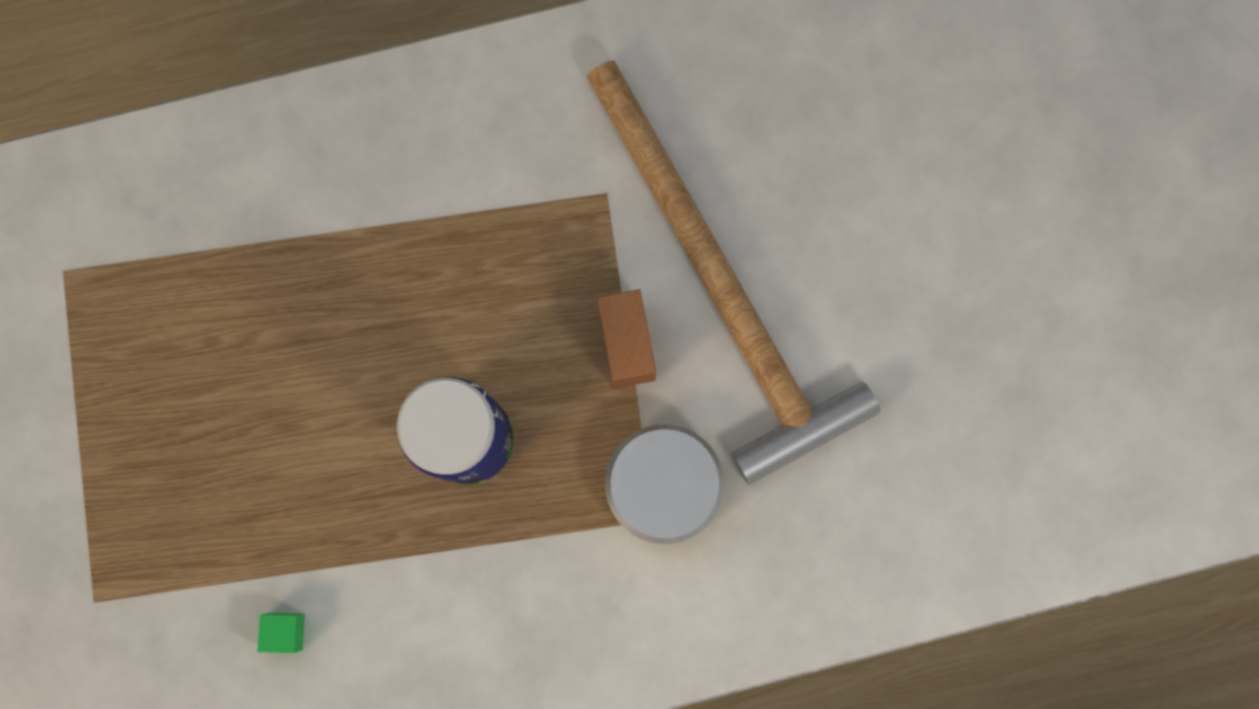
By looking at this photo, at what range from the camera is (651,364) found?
0.951 meters

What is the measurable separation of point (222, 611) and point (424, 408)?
0.825 feet

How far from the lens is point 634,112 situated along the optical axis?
3.315 ft

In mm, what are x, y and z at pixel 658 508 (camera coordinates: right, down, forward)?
(21, 109, 962)

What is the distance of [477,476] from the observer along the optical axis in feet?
3.042

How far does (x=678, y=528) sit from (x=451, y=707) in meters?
0.210

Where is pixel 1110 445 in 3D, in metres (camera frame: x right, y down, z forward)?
(0.355, 0.067, 1.003)

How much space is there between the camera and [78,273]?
1.020 m

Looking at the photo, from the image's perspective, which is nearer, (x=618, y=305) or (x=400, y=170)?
(x=618, y=305)

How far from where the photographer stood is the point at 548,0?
6.439 ft

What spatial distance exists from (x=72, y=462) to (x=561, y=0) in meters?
1.171

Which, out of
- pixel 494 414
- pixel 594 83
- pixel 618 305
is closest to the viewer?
pixel 494 414

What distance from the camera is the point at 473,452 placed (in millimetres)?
870

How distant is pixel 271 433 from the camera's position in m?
1.004

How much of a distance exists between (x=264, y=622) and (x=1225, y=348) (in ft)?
2.396

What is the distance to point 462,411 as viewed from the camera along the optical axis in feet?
2.864

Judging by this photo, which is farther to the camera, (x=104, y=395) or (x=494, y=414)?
(x=104, y=395)
